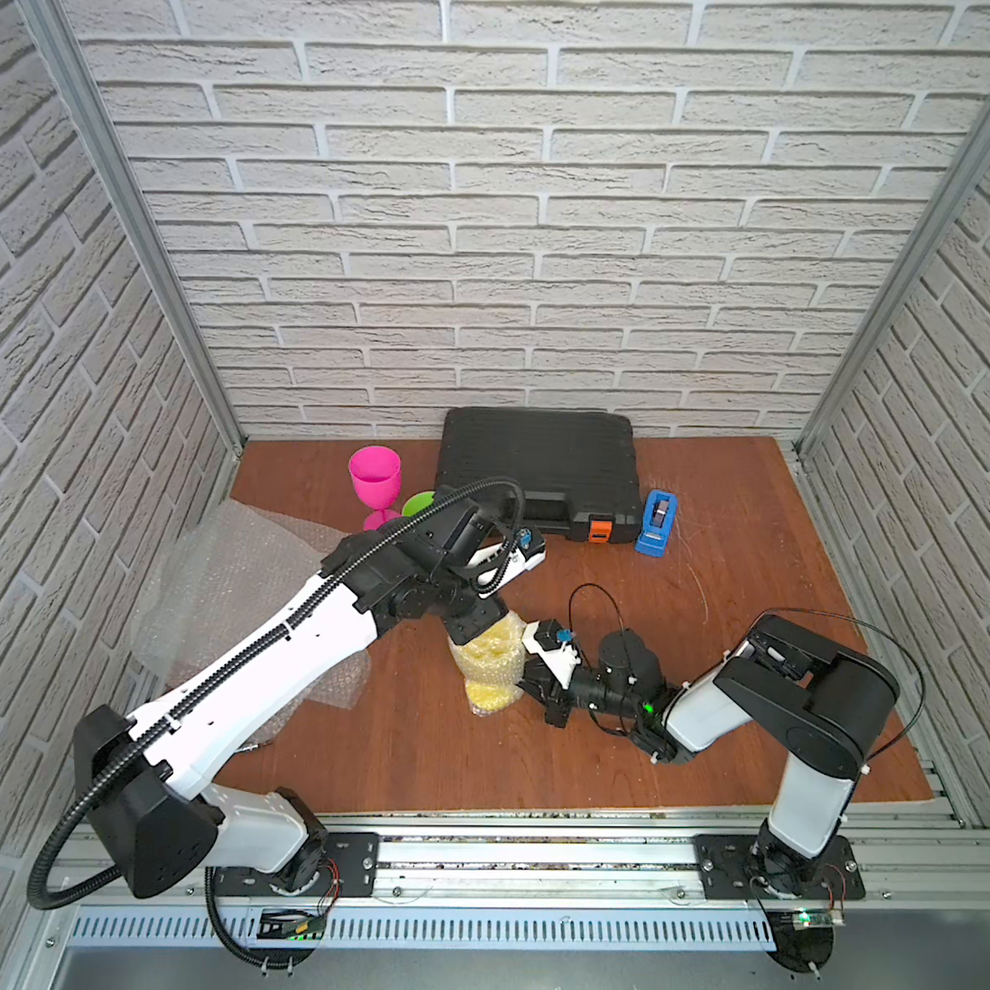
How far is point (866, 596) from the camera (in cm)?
106.9
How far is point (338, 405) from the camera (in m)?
1.202
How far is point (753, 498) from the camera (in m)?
1.149
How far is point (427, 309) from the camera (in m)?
1.039
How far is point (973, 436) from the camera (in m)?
0.837
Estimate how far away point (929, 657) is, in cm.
92.3
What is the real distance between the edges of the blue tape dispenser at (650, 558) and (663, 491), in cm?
12.4
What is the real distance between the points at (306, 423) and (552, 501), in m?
0.553
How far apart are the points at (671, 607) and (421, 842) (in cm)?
52.2
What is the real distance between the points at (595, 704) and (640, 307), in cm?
66.6
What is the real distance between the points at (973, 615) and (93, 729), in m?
1.037
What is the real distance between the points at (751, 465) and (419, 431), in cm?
67.7
